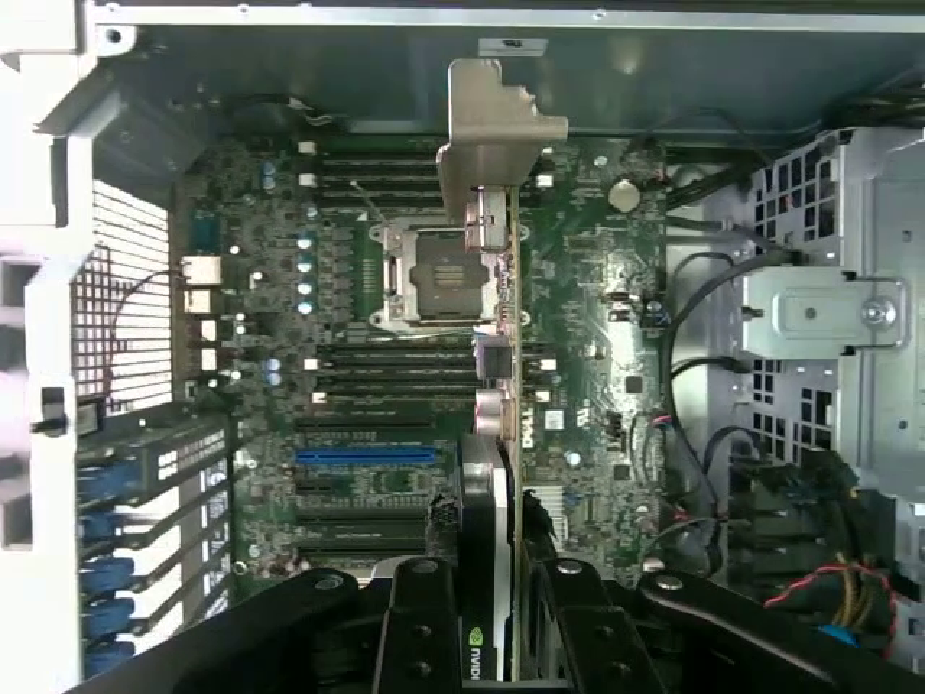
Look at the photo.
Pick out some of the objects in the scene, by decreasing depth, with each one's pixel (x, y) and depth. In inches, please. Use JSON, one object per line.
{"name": "black cable", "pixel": [703, 226], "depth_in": 15.2}
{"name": "black cable", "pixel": [729, 363], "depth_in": 15.1}
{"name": "black cable", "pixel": [688, 194], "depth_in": 15.0}
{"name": "black cable", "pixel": [675, 155], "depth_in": 15.0}
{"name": "green motherboard", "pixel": [349, 313], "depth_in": 14.3}
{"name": "black cable", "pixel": [713, 551], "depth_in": 14.2}
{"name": "black cable", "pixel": [776, 258], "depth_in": 12.3}
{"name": "black cable", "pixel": [899, 107], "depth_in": 11.5}

